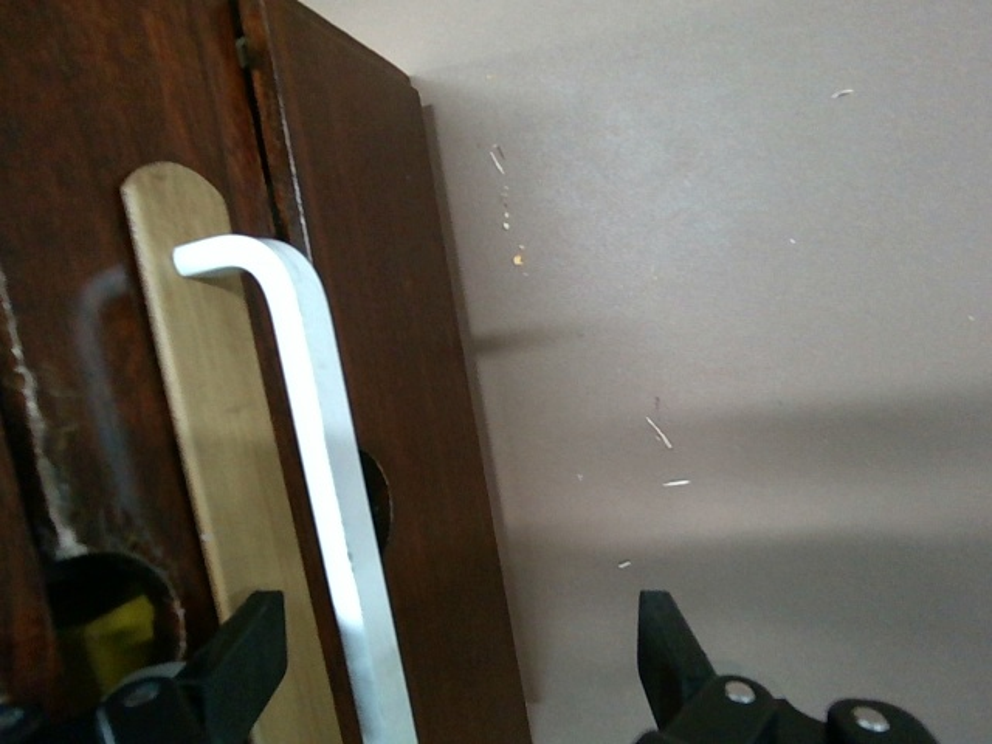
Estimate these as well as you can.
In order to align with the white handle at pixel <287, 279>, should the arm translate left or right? left
